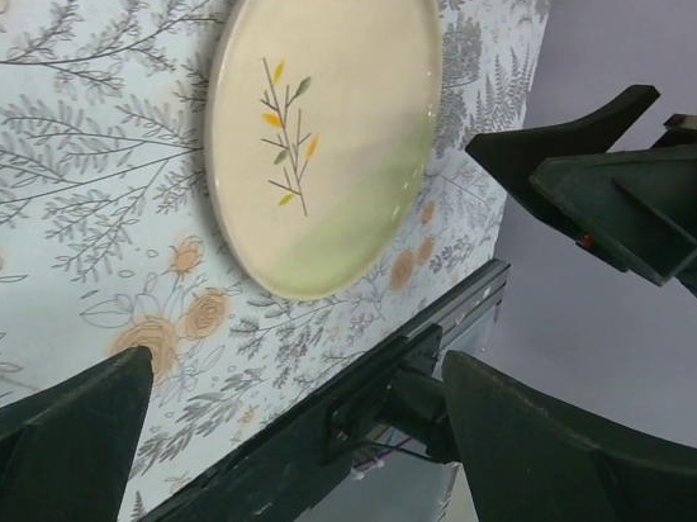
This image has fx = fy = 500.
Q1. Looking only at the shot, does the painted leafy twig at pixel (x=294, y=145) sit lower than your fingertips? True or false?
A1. False.

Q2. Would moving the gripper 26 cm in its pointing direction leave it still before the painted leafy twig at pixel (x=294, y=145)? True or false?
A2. False.

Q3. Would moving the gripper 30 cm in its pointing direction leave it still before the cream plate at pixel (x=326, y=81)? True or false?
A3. False.

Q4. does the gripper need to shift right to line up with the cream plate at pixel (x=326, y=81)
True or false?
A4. True.

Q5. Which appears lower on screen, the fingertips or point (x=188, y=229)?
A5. The fingertips.

